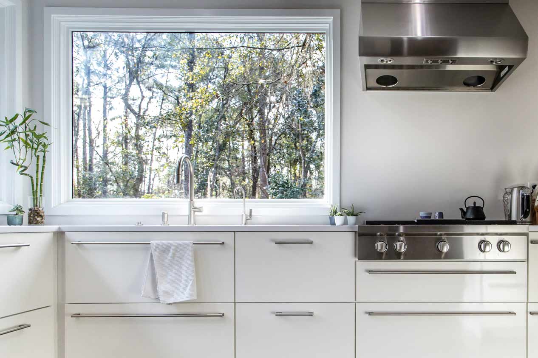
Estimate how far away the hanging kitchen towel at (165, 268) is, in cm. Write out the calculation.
Edges: (169, 240), (169, 304)
Real size ≈ 30.6 cm
Size in the image = 304 − 240 = 64 px
Focal length ≈ 420 px
Distance = focal length × real size / size in the image = 420 × 30.6 / 64 = 200.8 cm
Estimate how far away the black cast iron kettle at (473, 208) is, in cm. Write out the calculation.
Edges: (459, 208), (483, 208)
Real size ≈ 13.8 cm
Size in the image = 483 − 459 = 24 px
Distance = focal length × real size / size in the image = 420 × 13.8 / 24 = 241.5 cm
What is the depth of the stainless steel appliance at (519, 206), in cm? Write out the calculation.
Edges: (517, 185), (517, 222)
Real size ≈ 20.7 cm
Size in the image = 222 − 185 = 37 px
Distance = focal length × real size / size in the image = 420 × 20.7 / 37 = 235.0 cm
